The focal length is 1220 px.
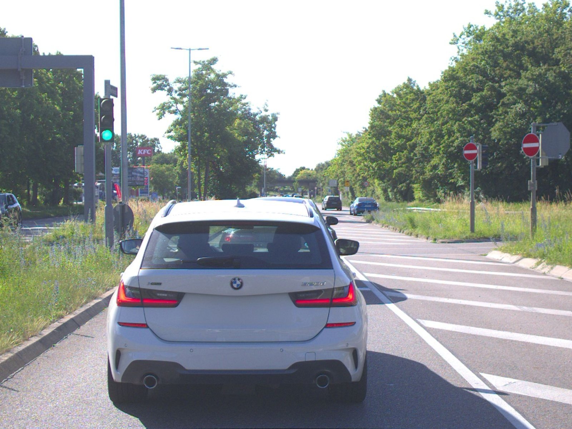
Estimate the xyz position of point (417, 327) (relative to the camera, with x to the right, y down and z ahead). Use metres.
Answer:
(1.48, 1.27, 13.87)

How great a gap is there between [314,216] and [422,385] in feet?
6.31

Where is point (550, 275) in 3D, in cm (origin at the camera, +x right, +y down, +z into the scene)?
(494, 113, 2293)

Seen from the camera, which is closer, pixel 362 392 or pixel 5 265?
pixel 362 392

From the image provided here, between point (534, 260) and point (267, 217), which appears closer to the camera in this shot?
point (267, 217)

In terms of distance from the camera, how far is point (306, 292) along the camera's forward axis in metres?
7.67

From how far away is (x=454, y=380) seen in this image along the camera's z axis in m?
9.96

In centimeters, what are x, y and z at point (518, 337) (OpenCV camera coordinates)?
(249, 130, 1309)

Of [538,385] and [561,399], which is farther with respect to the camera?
[538,385]

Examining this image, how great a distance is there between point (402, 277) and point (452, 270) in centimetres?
254

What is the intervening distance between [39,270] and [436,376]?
340 inches

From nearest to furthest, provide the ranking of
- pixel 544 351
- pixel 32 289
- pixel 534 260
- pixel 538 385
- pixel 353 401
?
pixel 353 401
pixel 538 385
pixel 544 351
pixel 32 289
pixel 534 260

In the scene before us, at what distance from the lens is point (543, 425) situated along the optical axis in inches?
319

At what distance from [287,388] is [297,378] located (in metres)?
0.09

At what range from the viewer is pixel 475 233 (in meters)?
40.1

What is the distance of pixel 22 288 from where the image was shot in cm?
1453

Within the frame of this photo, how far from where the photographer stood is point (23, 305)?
41.6ft

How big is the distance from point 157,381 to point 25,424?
1.04 meters

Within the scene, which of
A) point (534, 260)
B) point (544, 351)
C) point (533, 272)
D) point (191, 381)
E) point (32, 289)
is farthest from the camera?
point (534, 260)

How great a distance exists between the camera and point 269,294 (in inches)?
302

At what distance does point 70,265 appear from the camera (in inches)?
743

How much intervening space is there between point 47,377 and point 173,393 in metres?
2.79

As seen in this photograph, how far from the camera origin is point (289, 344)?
7679mm
